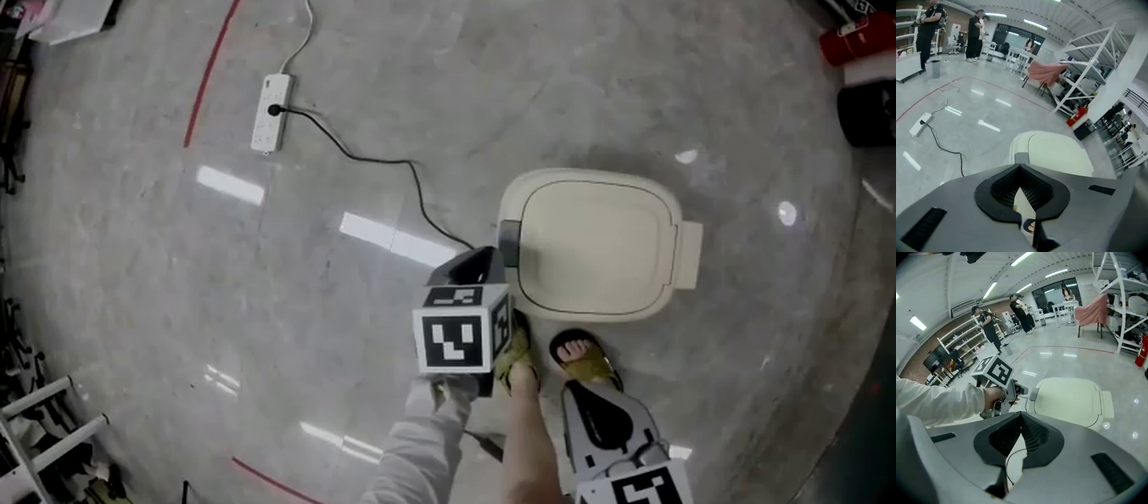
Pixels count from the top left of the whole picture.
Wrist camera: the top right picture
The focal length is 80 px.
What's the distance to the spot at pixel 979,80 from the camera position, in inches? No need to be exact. 42 inches
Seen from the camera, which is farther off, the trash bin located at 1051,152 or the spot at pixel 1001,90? The spot at pixel 1001,90
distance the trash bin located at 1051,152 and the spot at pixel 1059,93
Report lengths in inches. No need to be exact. 82 inches
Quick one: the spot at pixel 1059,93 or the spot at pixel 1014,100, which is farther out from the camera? The spot at pixel 1059,93
